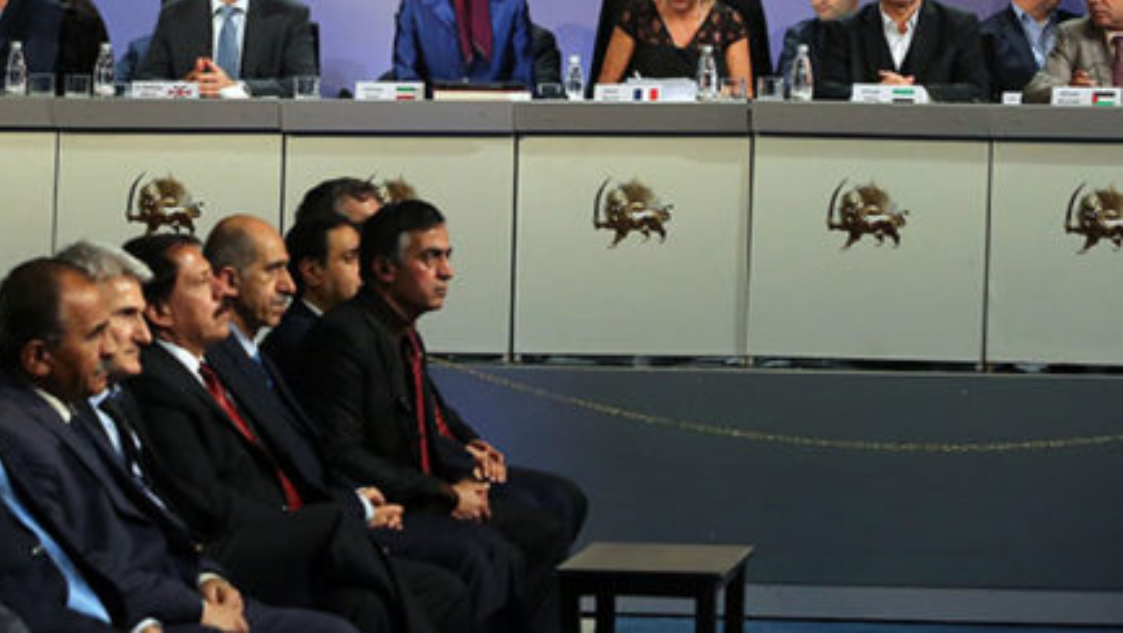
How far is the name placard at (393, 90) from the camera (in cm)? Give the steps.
Edge pixels: (352, 90), (425, 90)
True span ≈ 19.1 cm
Span in pixels = 425 − 352 = 73 px
Focal length ≈ 4810 px
Distance = focal length × true span ÷ span in pixels = 4810 × 19.1 ÷ 73 = 1258.5 cm
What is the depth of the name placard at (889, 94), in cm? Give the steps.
Edge pixels: (850, 95), (929, 96)
True span ≈ 20.3 cm
Span in pixels = √((929 − 850)² + (96 − 95)²) = 79 px
Distance = focal length × true span ÷ span in pixels = 4810 × 20.3 ÷ 79 = 1236.0 cm
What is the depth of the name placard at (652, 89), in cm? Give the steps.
Edge pixels: (593, 91), (698, 91)
True span ≈ 27.1 cm
Span in pixels = 698 − 593 = 105 px
Distance = focal length × true span ÷ span in pixels = 4810 × 27.1 ÷ 105 = 1241.4 cm
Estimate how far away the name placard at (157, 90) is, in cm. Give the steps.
Edge pixels: (124, 91), (199, 91)
True span ≈ 19.7 cm
Span in pixels = 199 − 124 = 75 px
Distance = focal length × true span ÷ span in pixels = 4810 × 19.7 ÷ 75 = 1263.4 cm
